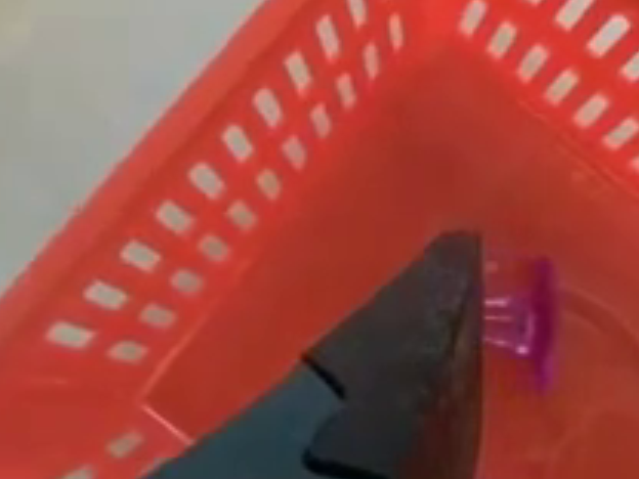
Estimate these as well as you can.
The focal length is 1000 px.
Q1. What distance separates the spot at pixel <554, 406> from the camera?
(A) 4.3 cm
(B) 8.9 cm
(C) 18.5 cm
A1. (C) 18.5 cm

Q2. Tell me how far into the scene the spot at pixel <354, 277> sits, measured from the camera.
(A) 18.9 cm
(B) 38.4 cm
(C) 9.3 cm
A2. (A) 18.9 cm

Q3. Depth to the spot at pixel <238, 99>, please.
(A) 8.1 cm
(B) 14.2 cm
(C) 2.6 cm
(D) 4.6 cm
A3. (B) 14.2 cm

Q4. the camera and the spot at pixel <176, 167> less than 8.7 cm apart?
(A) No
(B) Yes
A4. (A) No

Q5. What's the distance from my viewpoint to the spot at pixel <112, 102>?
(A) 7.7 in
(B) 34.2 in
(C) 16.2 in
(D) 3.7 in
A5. (A) 7.7 in

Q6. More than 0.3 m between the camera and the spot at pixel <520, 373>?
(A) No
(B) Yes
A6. (A) No

